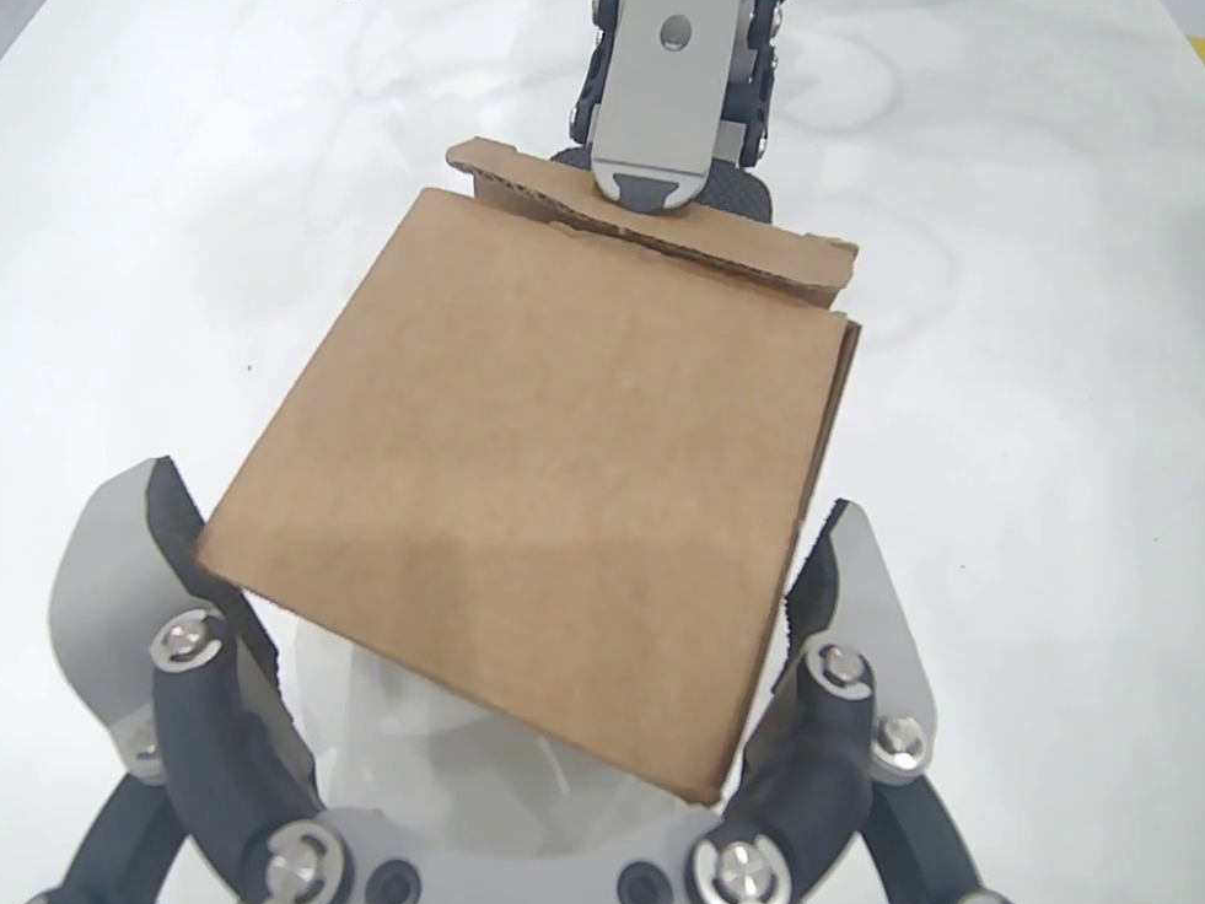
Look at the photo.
Am I right that the carton is wider than 3.6 cm?
=> yes
Depth reading at the carton?
=> ~9.5 cm
